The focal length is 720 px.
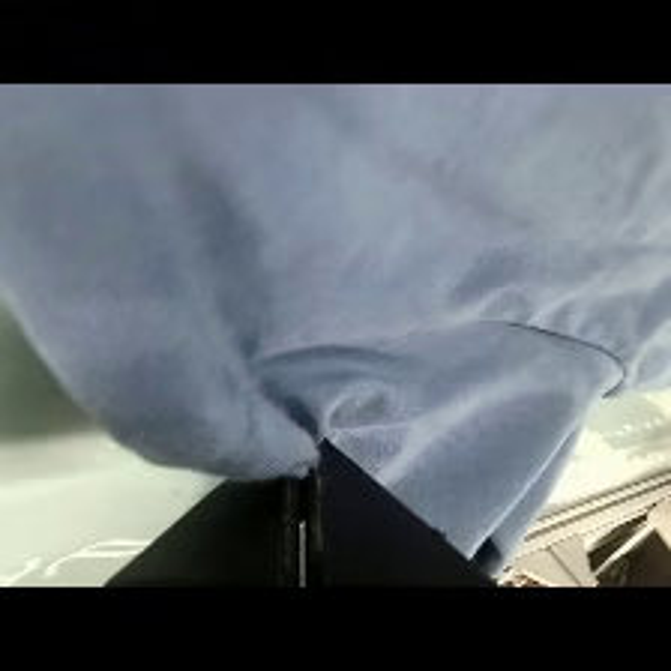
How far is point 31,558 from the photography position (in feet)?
0.50

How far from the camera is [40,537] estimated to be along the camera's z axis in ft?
0.48
